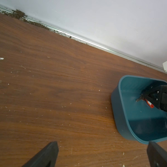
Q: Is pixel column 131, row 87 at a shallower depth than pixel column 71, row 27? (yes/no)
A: yes
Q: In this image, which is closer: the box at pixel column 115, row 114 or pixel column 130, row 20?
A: the box at pixel column 115, row 114
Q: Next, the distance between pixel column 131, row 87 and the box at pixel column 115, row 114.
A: 117 mm
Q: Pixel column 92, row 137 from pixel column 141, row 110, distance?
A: 186 mm
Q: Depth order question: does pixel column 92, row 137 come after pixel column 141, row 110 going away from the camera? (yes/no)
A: no
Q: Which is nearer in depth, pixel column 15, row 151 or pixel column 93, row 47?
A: pixel column 15, row 151
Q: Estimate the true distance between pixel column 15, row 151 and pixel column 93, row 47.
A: 340 mm
